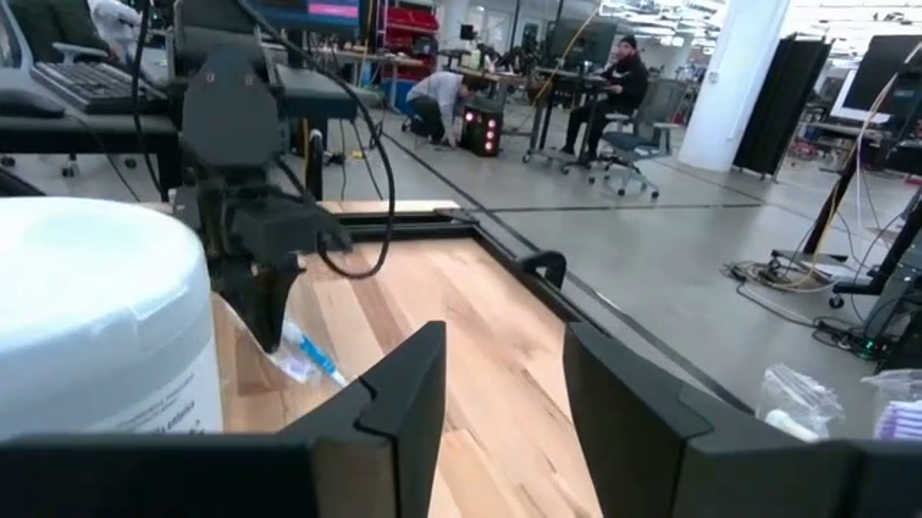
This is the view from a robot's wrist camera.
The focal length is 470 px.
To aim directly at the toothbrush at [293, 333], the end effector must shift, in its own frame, down.
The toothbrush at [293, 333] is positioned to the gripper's left.
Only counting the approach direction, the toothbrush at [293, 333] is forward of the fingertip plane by 0.316 metres.
